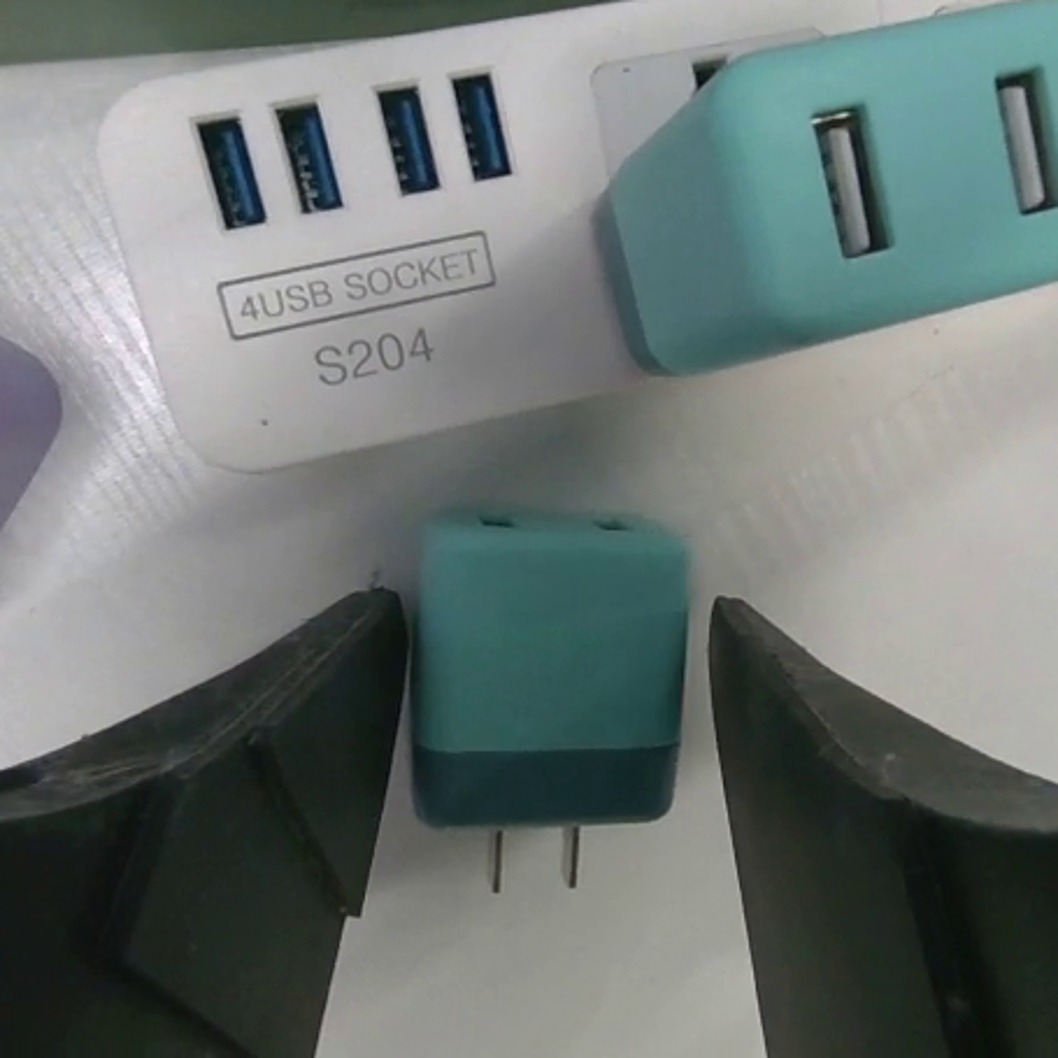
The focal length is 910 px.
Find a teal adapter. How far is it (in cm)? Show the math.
Location: (882, 175)
Edge pixels: (828, 37), (900, 321)
Size in pixels = sqrt((900 - 828)**2 + (321 - 37)**2) = 293 px
Actual size ~ 2.5 cm
Distance from the camera = focal length * actual size / size in pixels = 910 * 2.5 / 293 = 7.8 cm
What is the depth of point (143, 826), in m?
0.06
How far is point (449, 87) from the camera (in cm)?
11.3
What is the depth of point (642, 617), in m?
0.13
